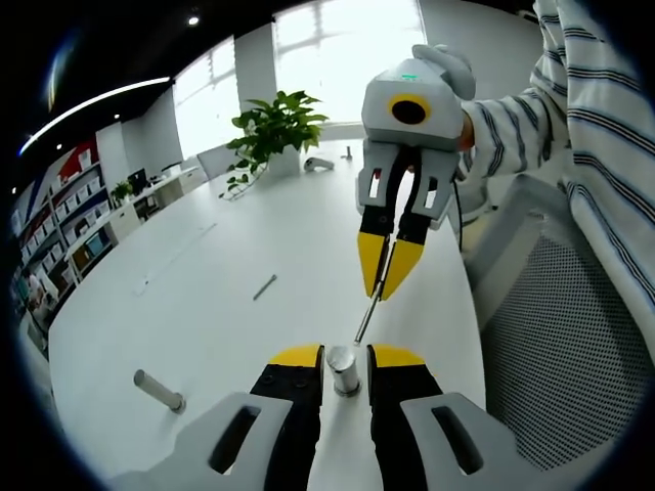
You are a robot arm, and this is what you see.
- 3D dist the pin at <345, 371> to the potted plant at <271, 127> (inches): 32
- 3D dist pixel <188, 112> to pixel <407, 341> (inches): 166
- 3D dist pixel <526, 265> to pixel <474, 194> (inches): 42
- 3D dist pixel <316, 191> to pixel <357, 126> (inches): 73
- the potted plant at <271, 127> camera range (inches): 27
- lens-to-pixel <526, 265> distance (inches): 8
